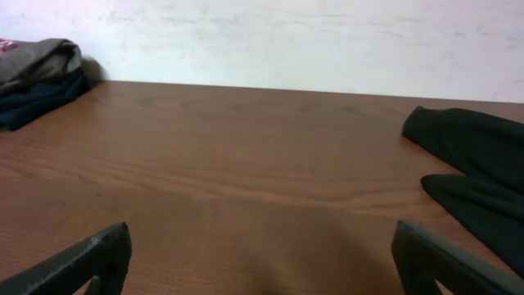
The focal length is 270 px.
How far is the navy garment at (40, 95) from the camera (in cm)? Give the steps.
Physical size ≈ 5.3 cm
Endpoints: (36, 84), (47, 111)
Size in the image = √((47 - 36)² + (111 - 84)²) = 29 px
Depth = focal length × physical size / size in the image = 270 × 5.3 / 29 = 49.3 cm
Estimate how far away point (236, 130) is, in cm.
45.4
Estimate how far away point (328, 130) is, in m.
0.454
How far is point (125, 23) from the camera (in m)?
0.570
